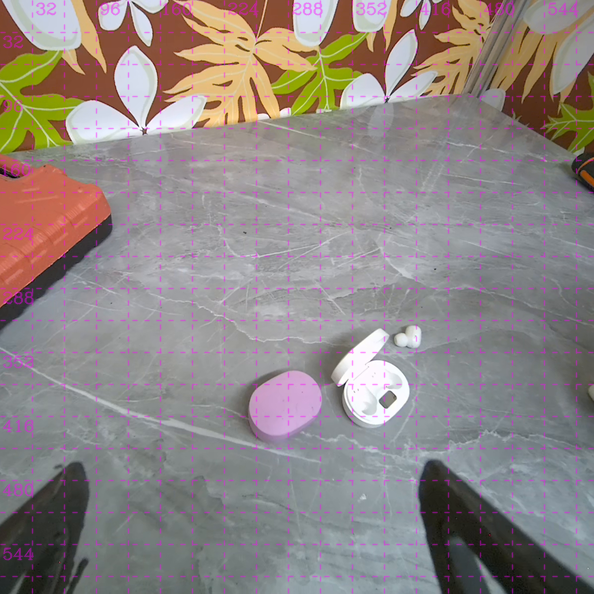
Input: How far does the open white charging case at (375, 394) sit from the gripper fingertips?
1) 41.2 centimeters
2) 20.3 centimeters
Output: 2
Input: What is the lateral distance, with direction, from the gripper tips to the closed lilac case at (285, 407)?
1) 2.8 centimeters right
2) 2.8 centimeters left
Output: 1
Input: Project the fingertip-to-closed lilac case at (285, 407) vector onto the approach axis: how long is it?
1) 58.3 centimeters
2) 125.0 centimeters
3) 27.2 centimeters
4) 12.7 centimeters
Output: 4
